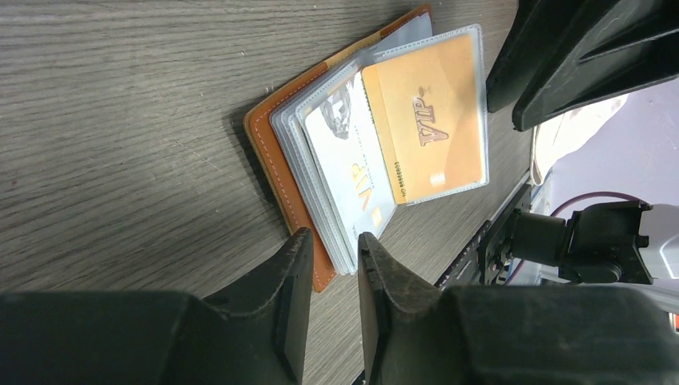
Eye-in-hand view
<question>Work out how far pixel 533,82 is from the camera's viewpoint. Measure in cm. Leave out the unit.</question>
<answer>15.6</answer>
<question>Pick the farther one: pixel 146,108 or pixel 469,111.</question>
<answer>pixel 469,111</answer>
<question>How far from pixel 146,108 is pixel 533,82? Measure in cm. Leave out the unit.</question>
<answer>15.8</answer>
